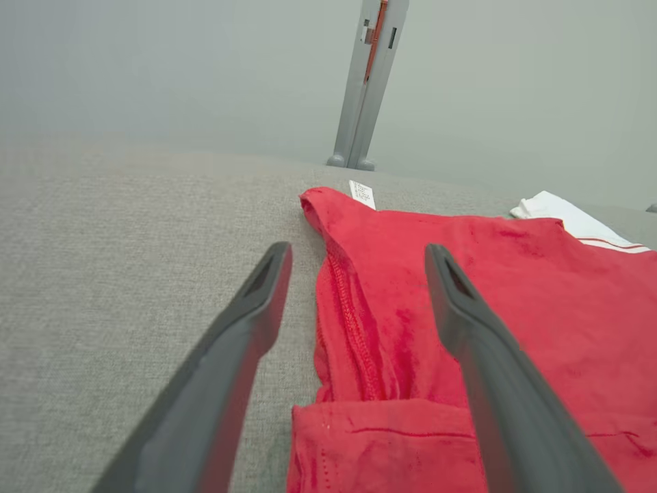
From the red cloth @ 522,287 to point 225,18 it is 60.3 centimeters.
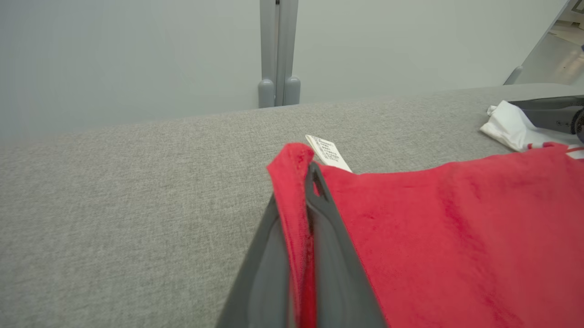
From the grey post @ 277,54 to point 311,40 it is 8.5 centimeters.
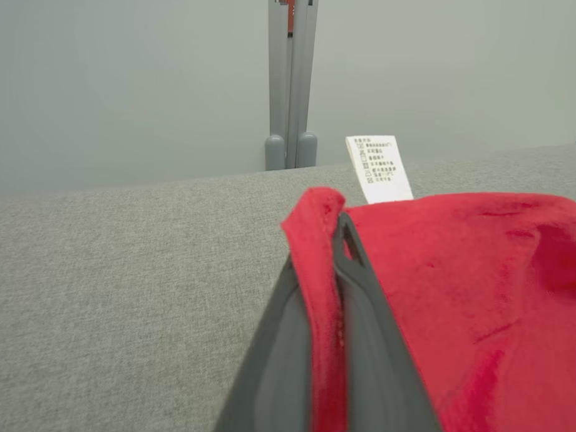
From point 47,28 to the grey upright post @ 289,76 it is 35.4 centimeters.
